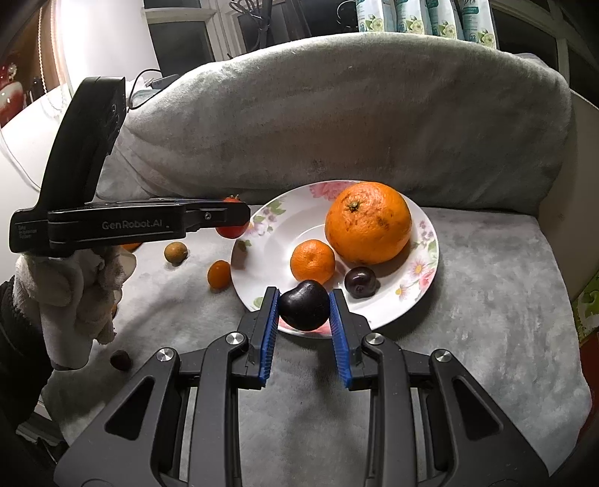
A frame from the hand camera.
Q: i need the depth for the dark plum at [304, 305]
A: around 11.0 centimeters
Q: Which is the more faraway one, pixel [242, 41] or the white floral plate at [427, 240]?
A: pixel [242, 41]
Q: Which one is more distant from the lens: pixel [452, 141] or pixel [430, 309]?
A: pixel [452, 141]
